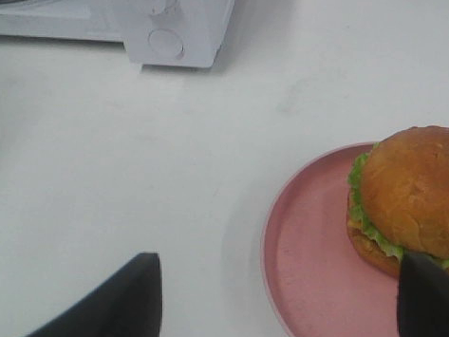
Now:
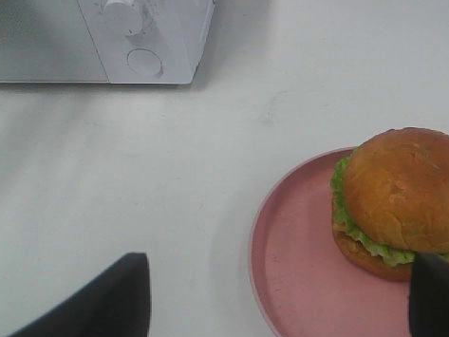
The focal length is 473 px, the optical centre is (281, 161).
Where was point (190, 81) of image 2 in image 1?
[210, 64]
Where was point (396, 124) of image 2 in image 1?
[418, 122]
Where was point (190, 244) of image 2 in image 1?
[202, 230]
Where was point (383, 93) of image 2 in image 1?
[407, 87]
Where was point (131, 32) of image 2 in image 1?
[154, 12]
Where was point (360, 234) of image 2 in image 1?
[375, 233]
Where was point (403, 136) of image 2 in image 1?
[427, 135]
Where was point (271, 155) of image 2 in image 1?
[288, 144]
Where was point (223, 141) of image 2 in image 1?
[241, 128]
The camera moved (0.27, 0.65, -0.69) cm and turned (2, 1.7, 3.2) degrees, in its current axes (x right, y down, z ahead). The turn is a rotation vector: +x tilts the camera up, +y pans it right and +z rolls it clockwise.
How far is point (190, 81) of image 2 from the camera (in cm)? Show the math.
Same point in image 1: (210, 64)
Lens distortion: small
With the camera's turn undone = (210, 64) rotated by (-2, -1.7, -3.2) degrees = (191, 85)
Parallax in y = 85 - 81 = 4 px, too small to triangulate
Estimated depth ≈ 52.7 cm
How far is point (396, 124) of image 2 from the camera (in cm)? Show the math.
Same point in image 1: (418, 122)
Lens distortion: small
With the camera's turn undone = (418, 122) rotated by (-2, -1.7, -3.2) degrees = (401, 132)
Parallax in y = 132 - 124 = 8 px, too small to triangulate
Estimated depth ≈ 49.9 cm
